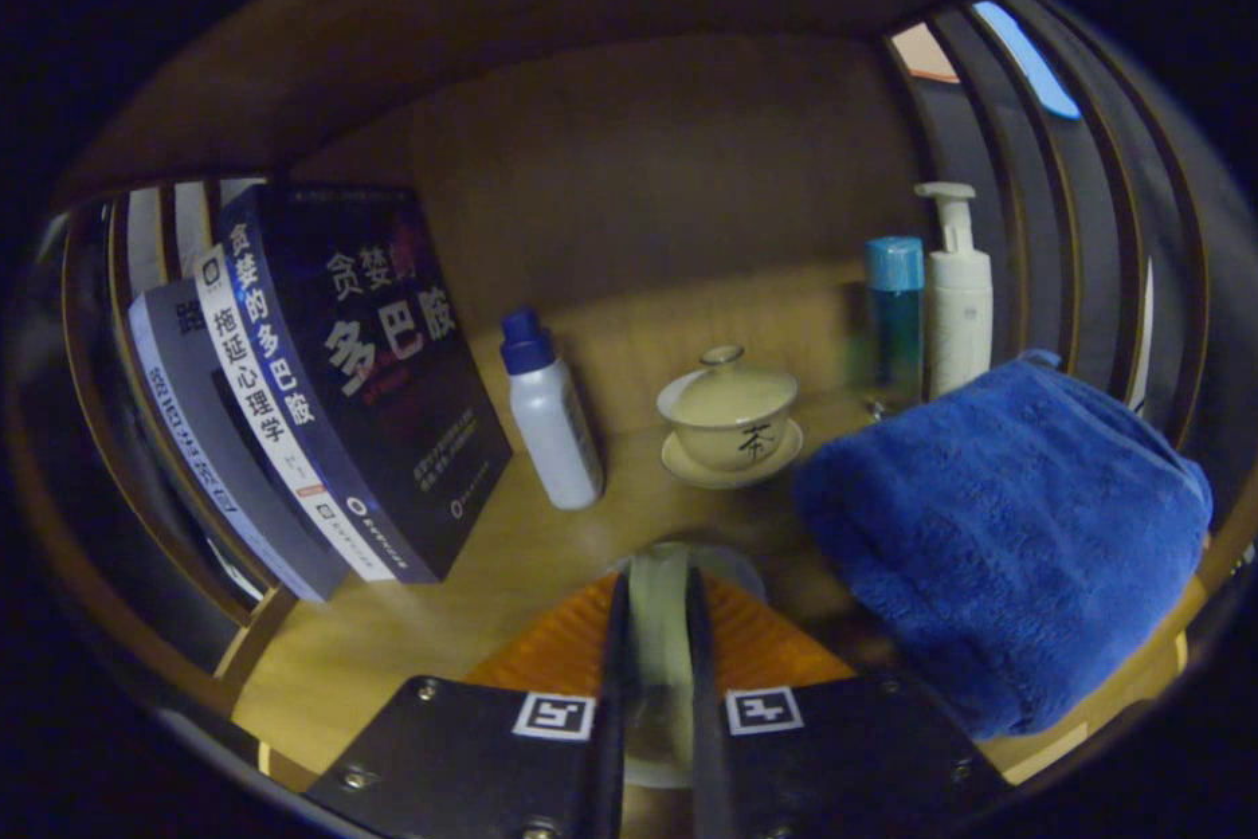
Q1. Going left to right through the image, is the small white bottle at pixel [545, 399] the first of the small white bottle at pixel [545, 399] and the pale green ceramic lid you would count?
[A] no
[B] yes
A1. B

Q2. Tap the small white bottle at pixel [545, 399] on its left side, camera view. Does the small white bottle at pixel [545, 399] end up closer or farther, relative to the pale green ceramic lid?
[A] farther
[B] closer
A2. B

